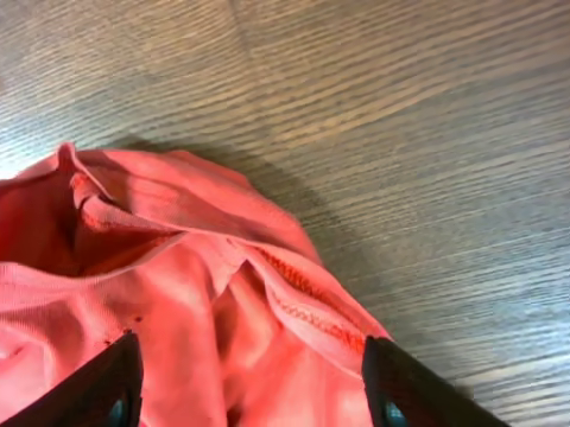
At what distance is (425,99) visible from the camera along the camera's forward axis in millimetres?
160

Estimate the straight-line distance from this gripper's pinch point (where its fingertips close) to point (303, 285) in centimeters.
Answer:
5.7

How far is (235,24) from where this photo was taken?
0.16 meters

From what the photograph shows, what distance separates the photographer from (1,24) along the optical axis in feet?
0.54

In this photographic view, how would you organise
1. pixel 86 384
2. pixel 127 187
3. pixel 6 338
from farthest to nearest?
pixel 6 338
pixel 127 187
pixel 86 384

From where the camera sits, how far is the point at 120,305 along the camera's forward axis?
0.471 feet

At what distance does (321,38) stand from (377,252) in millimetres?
93

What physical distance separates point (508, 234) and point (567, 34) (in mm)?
80

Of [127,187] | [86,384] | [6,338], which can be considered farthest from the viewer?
[6,338]

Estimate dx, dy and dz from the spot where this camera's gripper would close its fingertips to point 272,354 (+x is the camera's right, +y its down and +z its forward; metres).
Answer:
(0.000, 0.027, 0.073)

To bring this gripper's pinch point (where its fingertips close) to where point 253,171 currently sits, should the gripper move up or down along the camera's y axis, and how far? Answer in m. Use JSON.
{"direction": "up", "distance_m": 0.053}

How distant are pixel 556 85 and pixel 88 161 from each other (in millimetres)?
187

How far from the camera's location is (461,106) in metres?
0.16

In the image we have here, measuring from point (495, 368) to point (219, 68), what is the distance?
0.583 ft

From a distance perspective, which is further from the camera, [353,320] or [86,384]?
[353,320]

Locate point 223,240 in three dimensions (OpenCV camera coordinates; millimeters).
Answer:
(-24, 10, 150)

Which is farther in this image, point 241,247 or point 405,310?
point 405,310

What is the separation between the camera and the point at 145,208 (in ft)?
0.47

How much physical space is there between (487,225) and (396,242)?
0.04 metres

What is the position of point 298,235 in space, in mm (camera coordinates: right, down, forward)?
(5, 8, 150)

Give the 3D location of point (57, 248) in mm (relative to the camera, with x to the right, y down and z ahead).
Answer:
(-90, 14, 147)

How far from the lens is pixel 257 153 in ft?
0.55

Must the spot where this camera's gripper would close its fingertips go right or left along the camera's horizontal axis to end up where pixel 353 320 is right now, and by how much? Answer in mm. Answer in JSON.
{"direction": "right", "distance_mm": 32}

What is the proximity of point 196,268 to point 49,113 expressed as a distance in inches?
3.99

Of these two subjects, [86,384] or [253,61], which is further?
[253,61]

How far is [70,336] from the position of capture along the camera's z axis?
5.53 inches

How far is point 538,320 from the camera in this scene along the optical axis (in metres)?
0.17
